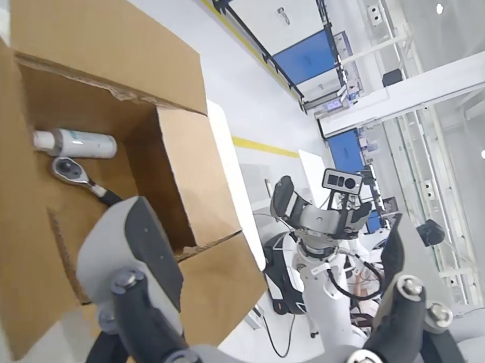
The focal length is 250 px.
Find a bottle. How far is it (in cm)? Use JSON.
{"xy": [59, 142], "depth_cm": 32.8}
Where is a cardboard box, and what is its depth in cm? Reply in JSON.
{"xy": [84, 60], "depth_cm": 26.2}
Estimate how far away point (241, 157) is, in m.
2.471
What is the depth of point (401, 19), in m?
5.126
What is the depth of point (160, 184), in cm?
42.3
